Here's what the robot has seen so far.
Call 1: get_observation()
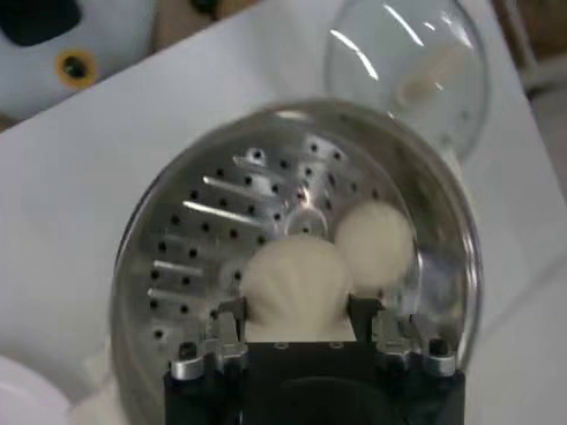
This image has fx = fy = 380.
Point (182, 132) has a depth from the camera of forty-five centimetres.
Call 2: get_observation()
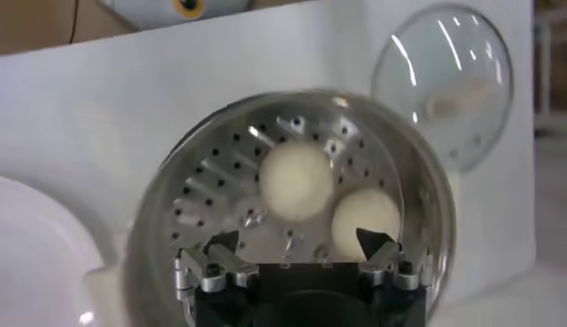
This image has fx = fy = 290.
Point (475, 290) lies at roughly fifty-eight centimetres from the camera.
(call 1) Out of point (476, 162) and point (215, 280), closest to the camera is point (215, 280).
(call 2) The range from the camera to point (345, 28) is forty-five centimetres.
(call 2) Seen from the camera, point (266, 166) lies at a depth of twenty-nine centimetres.
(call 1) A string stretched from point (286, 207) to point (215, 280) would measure nine centimetres.
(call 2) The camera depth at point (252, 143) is twenty-nine centimetres.
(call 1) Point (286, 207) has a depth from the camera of thirty-four centimetres.
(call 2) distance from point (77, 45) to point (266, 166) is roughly thirty centimetres
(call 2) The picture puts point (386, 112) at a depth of twenty-four centimetres.
